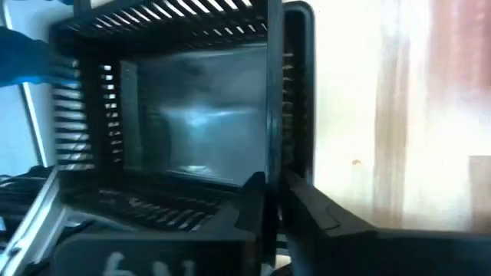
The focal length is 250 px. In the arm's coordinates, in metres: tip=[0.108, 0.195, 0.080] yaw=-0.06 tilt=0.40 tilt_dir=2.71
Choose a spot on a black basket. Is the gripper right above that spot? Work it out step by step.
Black basket: pixel (167, 114)
Going straight down, the gripper lands at: (304, 140)
Error right in the picture: about -0.121 m
Error up in the picture: about 0.016 m
Picture right, in the arm's axes = (cos(yaw), sin(yaw)) = (cos(-0.06), sin(-0.06)) = (0.998, -0.060)
Picture up, in the arm's axes = (-sin(yaw), cos(yaw)) = (0.060, 0.998)
Move = error right * picture right + error up * picture up = -0.121 * (0.998, -0.060) + 0.016 * (0.060, 0.998) = (-0.120, 0.023) m
New position = tip + move = (0.108, 0.195) + (-0.120, 0.023) = (-0.012, 0.218) m
Distance to move = sqrt((-0.120)^2 + 0.023^2) = 0.122 m
Lined up (within 0.02 m)? 0.122 >= 0.02, so no
